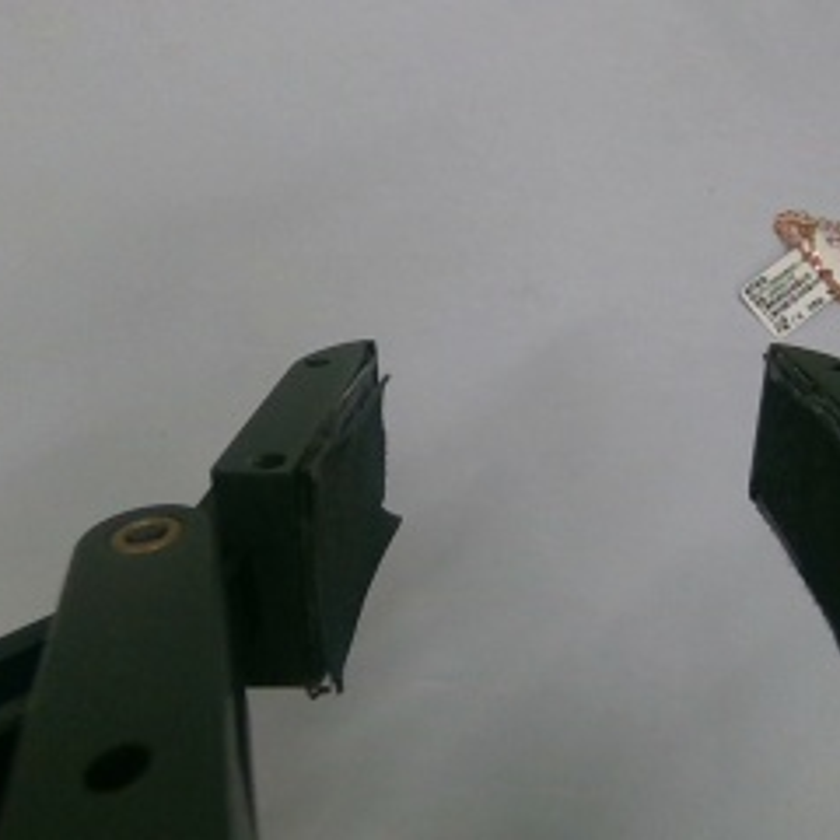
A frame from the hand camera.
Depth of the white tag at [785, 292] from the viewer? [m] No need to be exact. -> 0.18 metres
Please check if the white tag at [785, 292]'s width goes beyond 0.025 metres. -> no
